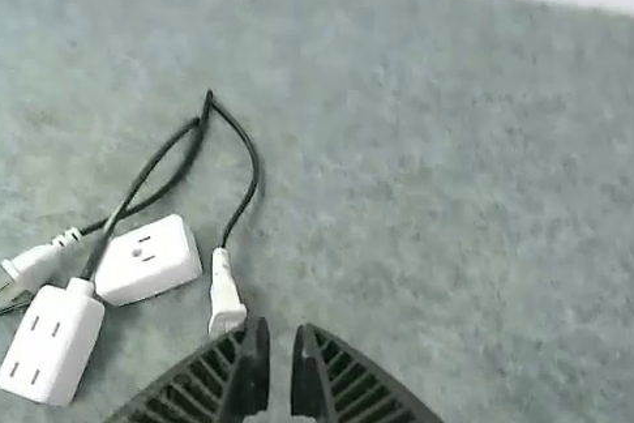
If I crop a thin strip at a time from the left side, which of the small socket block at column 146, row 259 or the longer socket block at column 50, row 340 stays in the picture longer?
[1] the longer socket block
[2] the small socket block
[2] the small socket block
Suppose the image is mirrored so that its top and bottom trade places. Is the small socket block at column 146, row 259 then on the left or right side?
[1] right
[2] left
[2] left
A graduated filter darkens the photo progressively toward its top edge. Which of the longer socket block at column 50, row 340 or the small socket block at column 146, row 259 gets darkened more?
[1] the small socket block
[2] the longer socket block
[1] the small socket block
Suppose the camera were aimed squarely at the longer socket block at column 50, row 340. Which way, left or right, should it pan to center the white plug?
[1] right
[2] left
[1] right
